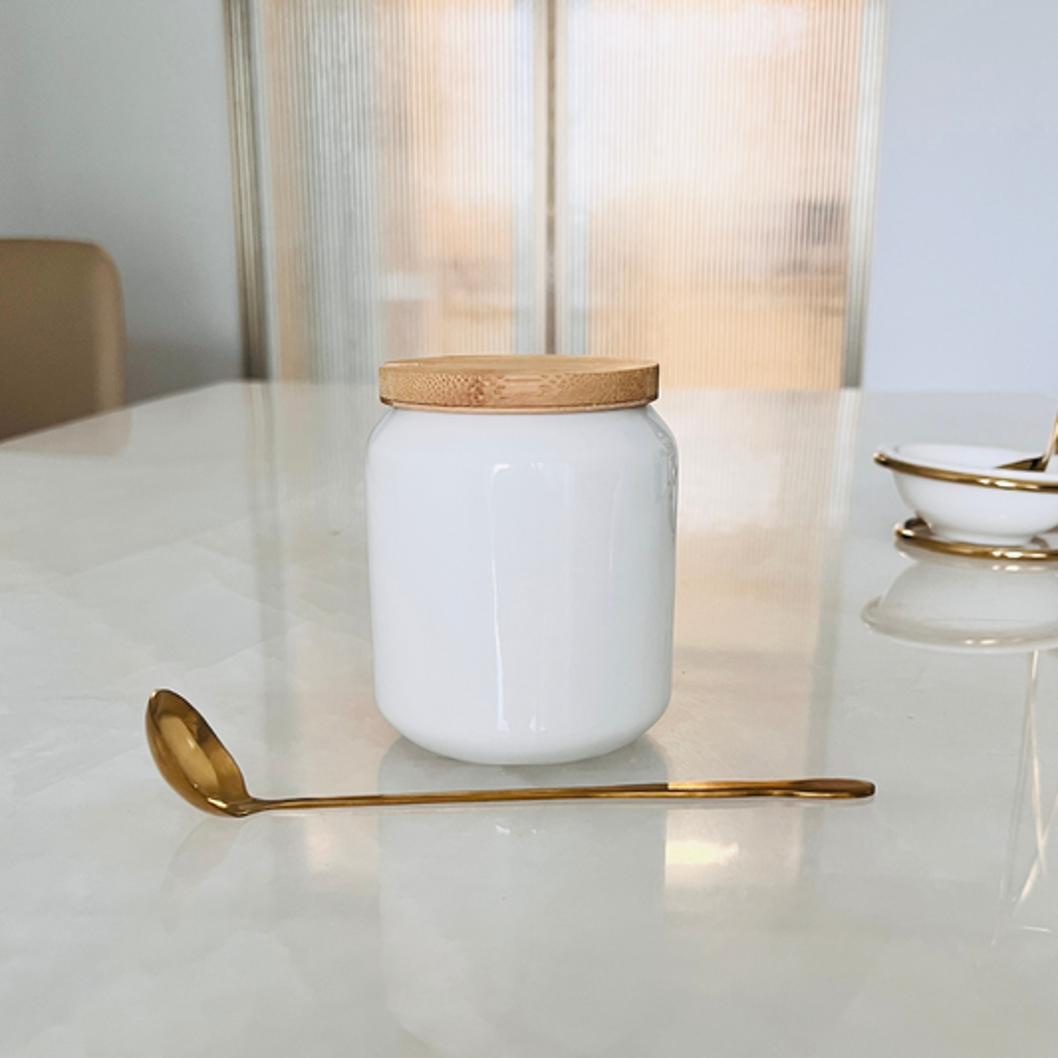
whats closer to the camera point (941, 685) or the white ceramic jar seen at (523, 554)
white ceramic jar seen at (523, 554)
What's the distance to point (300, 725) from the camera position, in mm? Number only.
575
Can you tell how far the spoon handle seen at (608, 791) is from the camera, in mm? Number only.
512
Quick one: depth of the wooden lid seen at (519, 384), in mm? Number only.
492
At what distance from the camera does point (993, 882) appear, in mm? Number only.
472
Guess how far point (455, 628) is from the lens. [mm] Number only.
515
